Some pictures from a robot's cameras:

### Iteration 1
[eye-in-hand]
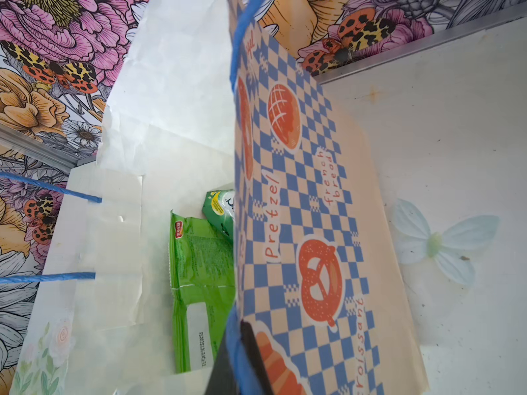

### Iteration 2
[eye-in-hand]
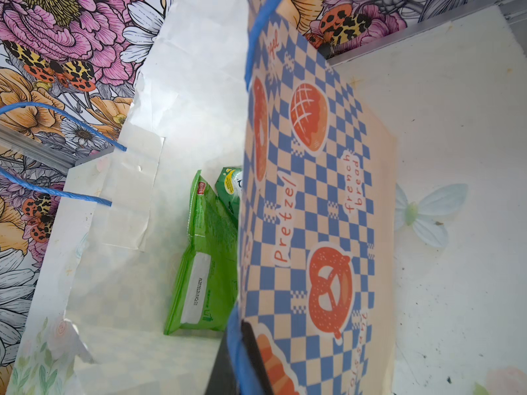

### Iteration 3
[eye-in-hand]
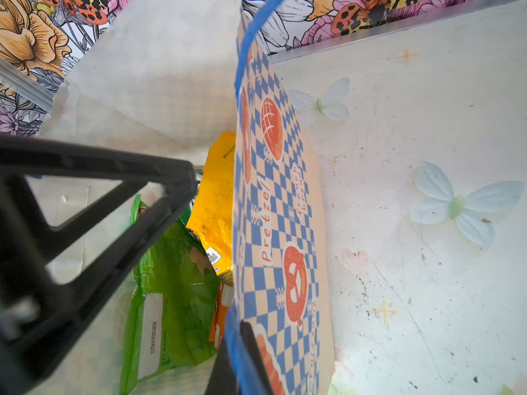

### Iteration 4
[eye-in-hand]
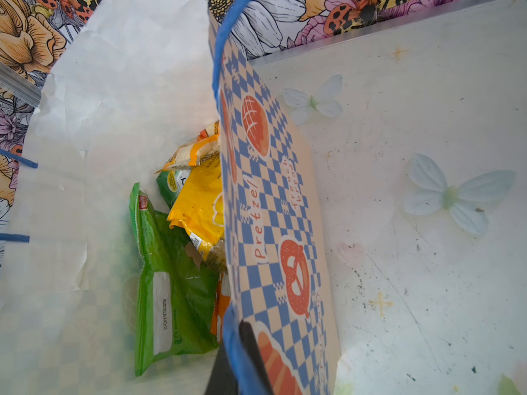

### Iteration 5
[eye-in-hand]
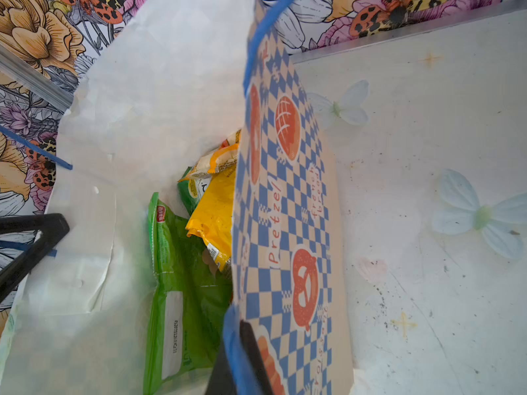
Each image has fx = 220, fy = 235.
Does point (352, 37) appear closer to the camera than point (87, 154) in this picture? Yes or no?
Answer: No.
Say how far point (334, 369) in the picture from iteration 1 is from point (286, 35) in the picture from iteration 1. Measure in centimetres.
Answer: About 44.5 cm.
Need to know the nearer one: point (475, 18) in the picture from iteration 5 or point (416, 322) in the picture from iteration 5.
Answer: Point (416, 322) in the picture from iteration 5.
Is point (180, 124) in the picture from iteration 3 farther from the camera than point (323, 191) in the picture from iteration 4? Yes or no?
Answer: No.
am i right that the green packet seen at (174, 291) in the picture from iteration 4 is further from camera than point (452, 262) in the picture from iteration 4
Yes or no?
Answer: No.
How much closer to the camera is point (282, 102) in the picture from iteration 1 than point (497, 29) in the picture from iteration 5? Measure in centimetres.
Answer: 21.6 cm.
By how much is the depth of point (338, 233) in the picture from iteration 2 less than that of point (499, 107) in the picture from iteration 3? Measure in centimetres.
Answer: 17.3 cm.
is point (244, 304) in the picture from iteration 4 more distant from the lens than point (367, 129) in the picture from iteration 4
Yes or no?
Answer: No.
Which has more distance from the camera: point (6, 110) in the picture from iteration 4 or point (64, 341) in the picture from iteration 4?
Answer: Point (6, 110) in the picture from iteration 4.
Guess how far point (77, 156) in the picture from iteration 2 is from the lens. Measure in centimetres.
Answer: About 72.6 cm.
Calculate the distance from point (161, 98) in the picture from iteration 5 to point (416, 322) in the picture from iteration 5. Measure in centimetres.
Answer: About 37.6 cm.
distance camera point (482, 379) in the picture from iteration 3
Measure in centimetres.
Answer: About 25.9 cm.
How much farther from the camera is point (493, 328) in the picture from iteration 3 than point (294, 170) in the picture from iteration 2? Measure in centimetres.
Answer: 13.2 cm.
